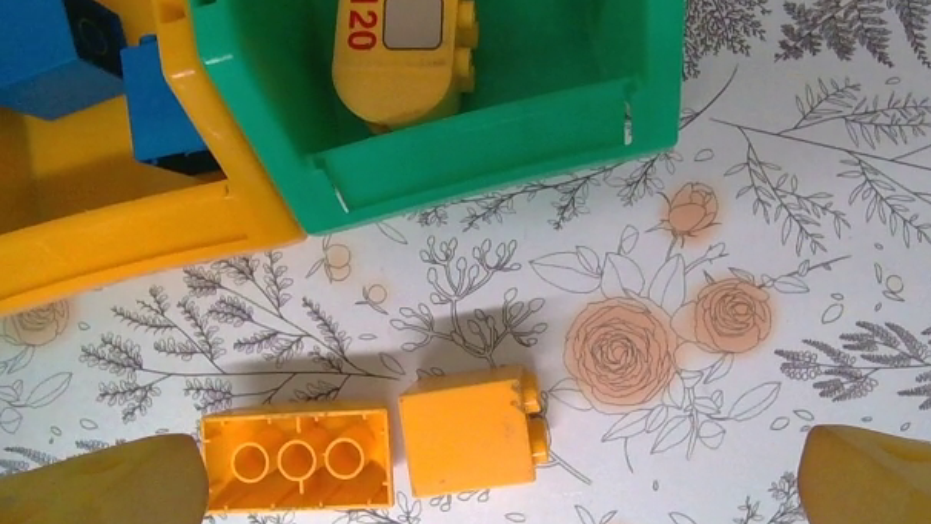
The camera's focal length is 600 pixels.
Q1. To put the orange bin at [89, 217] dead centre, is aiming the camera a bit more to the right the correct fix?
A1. No.

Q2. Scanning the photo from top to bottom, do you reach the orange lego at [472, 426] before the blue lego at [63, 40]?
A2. No.

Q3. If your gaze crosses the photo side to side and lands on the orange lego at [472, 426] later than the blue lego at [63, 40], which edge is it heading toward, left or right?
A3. Right.

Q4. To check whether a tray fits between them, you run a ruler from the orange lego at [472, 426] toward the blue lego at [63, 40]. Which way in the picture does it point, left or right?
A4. Left.

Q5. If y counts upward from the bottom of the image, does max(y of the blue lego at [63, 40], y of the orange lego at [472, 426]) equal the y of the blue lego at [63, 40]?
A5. Yes.

